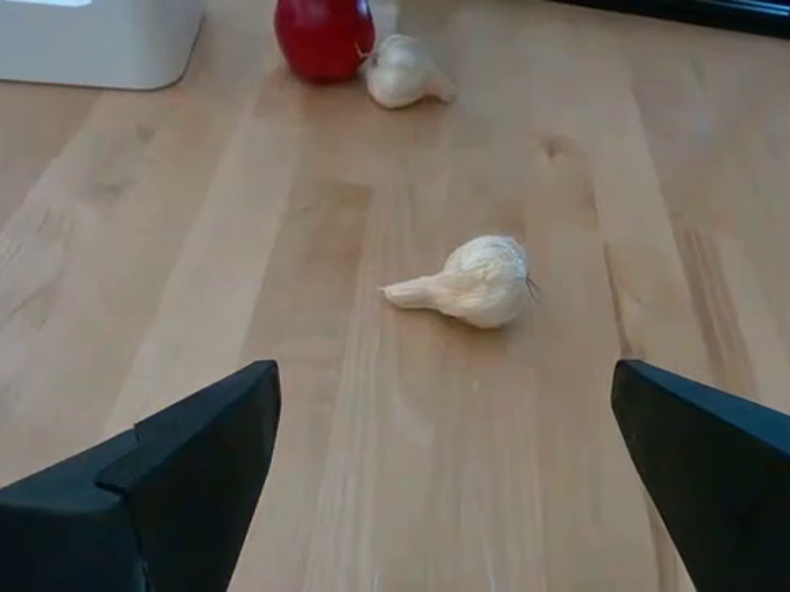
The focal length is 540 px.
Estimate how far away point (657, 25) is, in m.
0.49
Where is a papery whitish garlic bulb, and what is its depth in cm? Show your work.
Location: (405, 79)
Endpoints: (365, 75), (435, 66)
Size in pixels = sqrt((435 - 365)^2 + (75 - 66)^2) = 71 px
True size ≈ 4.8 cm
Distance = focal length * true size / size in pixels = 540 * 4.8 / 71 = 36.5 cm
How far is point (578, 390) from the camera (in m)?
0.26
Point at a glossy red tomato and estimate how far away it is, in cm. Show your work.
Location: (325, 27)
Endpoints: (278, 41), (374, 41)
Size in pixels = 374 - 278 = 96 px
True size ≈ 6.5 cm
Distance = focal length * true size / size in pixels = 540 * 6.5 / 96 = 36.6 cm
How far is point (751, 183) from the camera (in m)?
0.37
